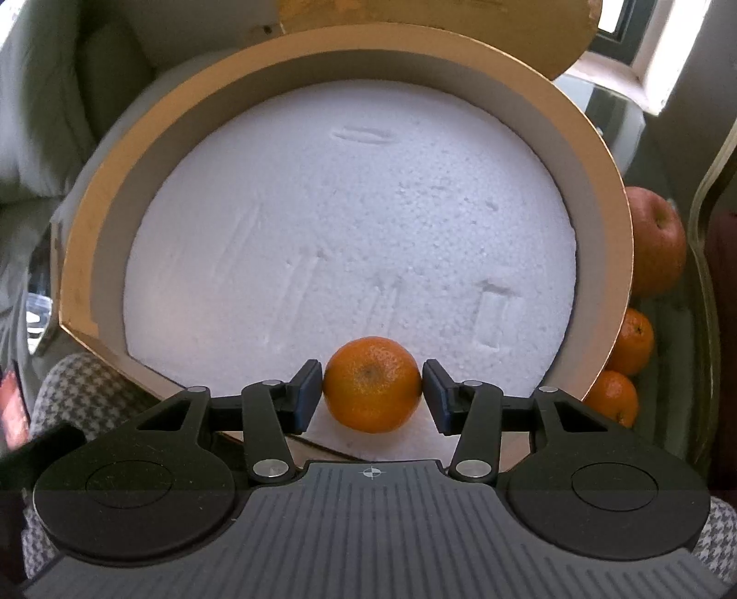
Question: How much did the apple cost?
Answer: The photo can't show that.

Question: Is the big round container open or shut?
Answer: It is open.

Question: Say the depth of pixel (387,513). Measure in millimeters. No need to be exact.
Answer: 48mm

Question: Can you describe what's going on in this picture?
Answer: A black gripper is holding a small orange citrus fruit over a round, gold-rimmed box with a white bottom. An apple and two more small orange fruits lie to the right, on what looks like a glass surface. There is grey upholstery on the left.

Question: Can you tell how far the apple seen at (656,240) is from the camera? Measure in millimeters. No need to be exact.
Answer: 160mm

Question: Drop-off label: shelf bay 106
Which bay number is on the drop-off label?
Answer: Bay 106.

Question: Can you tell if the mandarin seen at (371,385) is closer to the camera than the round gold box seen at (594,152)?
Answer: Yes

